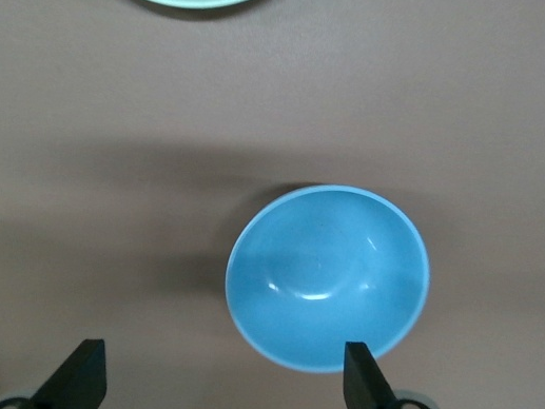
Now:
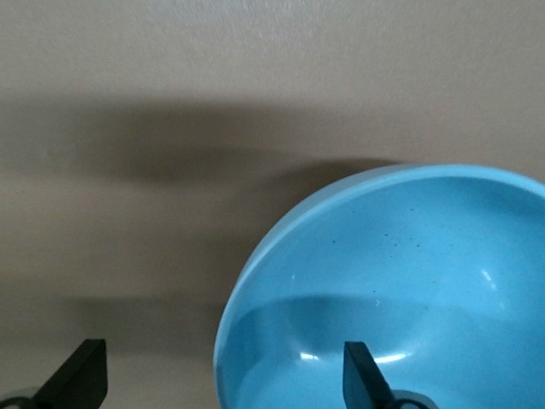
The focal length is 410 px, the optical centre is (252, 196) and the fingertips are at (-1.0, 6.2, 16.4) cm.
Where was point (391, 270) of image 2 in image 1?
[325, 240]
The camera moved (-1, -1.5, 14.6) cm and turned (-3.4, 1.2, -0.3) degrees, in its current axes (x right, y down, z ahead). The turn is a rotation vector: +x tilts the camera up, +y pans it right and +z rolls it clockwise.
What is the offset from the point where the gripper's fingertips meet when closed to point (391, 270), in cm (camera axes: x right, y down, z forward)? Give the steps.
Match in image 1: (325, 240)
Lens distortion: small
With the camera's turn undone = (325, 240) rotated by (3.4, -1.2, 0.3) degrees = (316, 216)
Shift in x = 316 - 391 = -75 px
Pixels from centre = 316 - 252 = 64 px
Depth = (focal length · move right - pixels from centre · move ahead) / shift = (410 · (-1) - 64 · 14.6) / (-75) = (-410 - 934.4) / (-75) = -1344.4 / (-75) = 17.9 cm
Right of the camera = (x - centre x) · depth / focal length = (391 - 252) · 17.9 / 410 = 6.1 cm
Down from the camera = (y - centre y) · depth / focal length = (270 - 196) · 17.9 / 410 = 3.2 cm
From the fingertips = (right, down, depth) - fingertips = (6.1, 3.2, 17.9) - (-1.0, 6.2, 16.4) = (7.1, -3.0, 1.5) cm
Between the fingers? no
